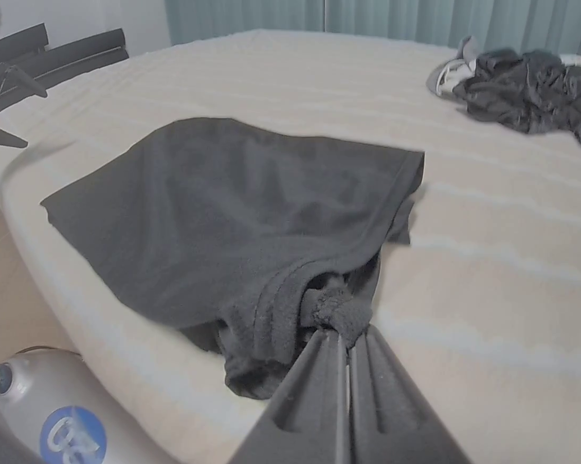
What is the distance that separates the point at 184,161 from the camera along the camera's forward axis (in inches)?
9.45

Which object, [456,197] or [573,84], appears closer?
[456,197]

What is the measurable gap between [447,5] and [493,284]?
5.334 ft

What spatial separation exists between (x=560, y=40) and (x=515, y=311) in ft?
5.746

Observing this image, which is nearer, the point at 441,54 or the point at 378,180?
the point at 378,180

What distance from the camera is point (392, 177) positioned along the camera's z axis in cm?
19.9

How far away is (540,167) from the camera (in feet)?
0.797

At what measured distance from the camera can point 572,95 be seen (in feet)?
0.891

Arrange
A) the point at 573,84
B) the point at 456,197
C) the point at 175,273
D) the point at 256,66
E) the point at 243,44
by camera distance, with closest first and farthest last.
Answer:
the point at 175,273
the point at 456,197
the point at 573,84
the point at 256,66
the point at 243,44

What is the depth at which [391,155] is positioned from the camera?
0.216m

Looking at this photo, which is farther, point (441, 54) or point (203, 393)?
point (441, 54)

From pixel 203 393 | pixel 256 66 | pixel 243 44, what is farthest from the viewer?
pixel 243 44

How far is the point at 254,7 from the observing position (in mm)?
1561

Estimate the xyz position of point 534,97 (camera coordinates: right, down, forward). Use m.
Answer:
(0.386, -0.205, 0.295)

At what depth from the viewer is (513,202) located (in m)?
0.208

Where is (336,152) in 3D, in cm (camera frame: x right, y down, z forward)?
(3.9, -6.8, 22.8)

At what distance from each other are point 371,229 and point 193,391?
14.1 cm

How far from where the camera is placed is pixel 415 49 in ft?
2.694

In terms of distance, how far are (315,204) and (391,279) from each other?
7.2 cm

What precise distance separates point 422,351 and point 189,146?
25.8 centimetres

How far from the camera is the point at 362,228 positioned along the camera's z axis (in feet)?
0.570

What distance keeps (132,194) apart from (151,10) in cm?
272.7

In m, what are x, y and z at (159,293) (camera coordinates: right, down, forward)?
(-0.077, 0.037, 0.157)
